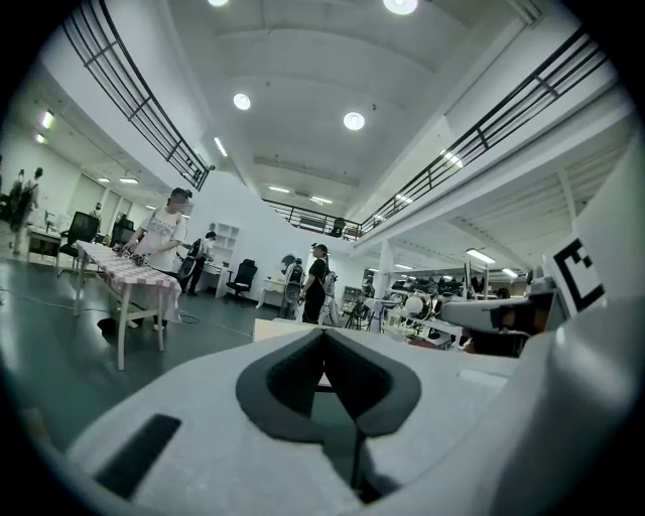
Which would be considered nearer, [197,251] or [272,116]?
[197,251]

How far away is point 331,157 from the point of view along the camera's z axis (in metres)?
5.42

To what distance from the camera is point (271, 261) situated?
12.686 feet

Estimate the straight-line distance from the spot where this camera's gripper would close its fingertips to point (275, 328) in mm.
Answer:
635

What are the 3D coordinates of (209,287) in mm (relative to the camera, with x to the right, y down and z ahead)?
(-2984, 909, 3446)

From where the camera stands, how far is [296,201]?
28.496 feet

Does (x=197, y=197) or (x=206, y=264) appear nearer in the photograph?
(x=206, y=264)

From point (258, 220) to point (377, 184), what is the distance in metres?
4.24

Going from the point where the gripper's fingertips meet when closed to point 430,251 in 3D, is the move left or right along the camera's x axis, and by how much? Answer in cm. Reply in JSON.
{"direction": "right", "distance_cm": 334.4}

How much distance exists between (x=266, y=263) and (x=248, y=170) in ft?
18.15

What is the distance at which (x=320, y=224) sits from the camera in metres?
6.12

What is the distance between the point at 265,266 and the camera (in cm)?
380.1

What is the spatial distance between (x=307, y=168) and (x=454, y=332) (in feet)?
23.89

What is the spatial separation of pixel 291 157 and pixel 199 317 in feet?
21.29

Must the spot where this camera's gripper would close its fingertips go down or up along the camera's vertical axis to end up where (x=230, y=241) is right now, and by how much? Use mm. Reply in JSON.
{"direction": "up", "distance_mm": 369}

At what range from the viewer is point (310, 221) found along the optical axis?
6.04 metres

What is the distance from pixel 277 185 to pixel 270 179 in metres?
0.54

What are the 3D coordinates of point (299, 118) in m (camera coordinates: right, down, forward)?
(-0.705, -4.331, 3.895)

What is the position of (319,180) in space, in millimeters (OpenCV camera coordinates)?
(-93, -3558, 7025)

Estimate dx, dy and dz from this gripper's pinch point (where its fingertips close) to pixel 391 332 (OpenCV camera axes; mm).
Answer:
(1347, 1480, 2511)

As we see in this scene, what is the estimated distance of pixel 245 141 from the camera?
16.576 ft

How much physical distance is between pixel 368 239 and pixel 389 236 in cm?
121.7

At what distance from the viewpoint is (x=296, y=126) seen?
4245 mm

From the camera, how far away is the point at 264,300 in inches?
143.81

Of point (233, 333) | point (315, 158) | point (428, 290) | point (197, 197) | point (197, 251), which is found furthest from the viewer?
point (315, 158)

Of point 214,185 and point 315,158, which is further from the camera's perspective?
point 315,158

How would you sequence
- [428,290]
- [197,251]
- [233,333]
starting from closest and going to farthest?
[233,333] → [428,290] → [197,251]
